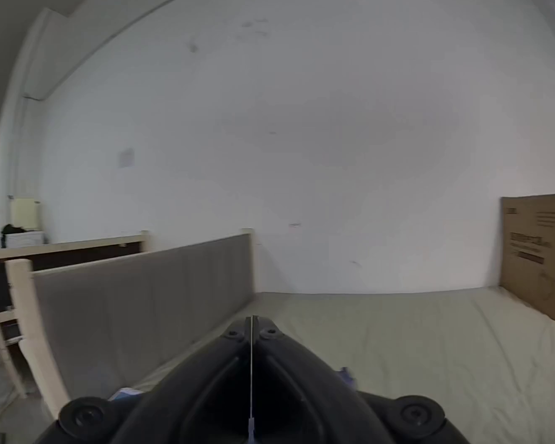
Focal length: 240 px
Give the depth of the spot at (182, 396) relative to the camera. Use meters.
0.053 meters, roughly.
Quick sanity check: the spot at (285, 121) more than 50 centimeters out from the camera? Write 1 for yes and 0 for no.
1
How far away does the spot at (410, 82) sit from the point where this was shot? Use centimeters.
Close to 110.9 centimeters.
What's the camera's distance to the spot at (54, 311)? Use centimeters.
Approximately 31.1 centimeters.
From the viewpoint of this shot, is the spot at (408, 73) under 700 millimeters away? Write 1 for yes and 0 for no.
0
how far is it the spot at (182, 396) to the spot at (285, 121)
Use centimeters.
Estimated: 143.3 centimeters.
